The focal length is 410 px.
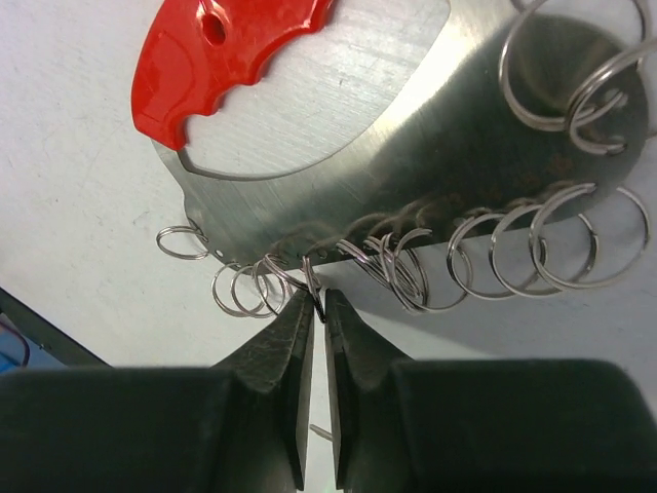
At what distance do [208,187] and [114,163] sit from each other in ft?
0.19

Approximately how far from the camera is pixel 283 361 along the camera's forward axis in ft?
0.26

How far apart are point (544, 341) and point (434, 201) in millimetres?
53

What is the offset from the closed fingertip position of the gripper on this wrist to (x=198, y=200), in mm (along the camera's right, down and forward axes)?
(-48, -36, 12)

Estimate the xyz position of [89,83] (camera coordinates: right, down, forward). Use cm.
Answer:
(-9.0, -6.1, 15.1)

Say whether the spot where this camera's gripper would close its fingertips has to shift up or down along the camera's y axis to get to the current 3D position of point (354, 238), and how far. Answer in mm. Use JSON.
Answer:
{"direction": "up", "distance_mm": 21}

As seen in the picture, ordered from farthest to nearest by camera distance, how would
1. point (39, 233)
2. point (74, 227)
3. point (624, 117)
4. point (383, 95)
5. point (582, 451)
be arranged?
point (39, 233), point (74, 227), point (383, 95), point (624, 117), point (582, 451)

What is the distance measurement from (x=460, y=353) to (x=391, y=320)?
2.6cm

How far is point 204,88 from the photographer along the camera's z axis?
0.12 metres

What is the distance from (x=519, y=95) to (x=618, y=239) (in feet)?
0.13

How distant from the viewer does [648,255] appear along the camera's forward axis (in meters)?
0.09

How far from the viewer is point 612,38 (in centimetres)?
6.8

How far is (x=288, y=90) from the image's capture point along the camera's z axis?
0.355 ft

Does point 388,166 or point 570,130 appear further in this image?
point 388,166

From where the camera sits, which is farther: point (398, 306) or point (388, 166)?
point (398, 306)

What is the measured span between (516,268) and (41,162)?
0.24 m

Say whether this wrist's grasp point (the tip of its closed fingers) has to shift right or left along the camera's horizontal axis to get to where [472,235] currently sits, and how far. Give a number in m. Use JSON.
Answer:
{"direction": "right", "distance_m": 0.042}

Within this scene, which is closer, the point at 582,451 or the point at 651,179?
the point at 582,451

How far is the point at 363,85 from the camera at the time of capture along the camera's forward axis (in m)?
0.10

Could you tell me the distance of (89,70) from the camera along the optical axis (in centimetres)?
14.6

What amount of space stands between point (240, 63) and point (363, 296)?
0.09 m

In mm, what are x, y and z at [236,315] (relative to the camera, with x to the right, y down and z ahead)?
(-44, 35, 199)

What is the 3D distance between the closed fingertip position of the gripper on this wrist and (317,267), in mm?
11

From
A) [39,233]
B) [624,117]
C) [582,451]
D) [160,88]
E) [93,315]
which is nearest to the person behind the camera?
[582,451]

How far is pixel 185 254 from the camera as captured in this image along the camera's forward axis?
0.642 feet

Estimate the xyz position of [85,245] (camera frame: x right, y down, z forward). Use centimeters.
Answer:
(-15.5, 0.1, 25.8)

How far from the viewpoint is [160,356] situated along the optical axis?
1.068ft
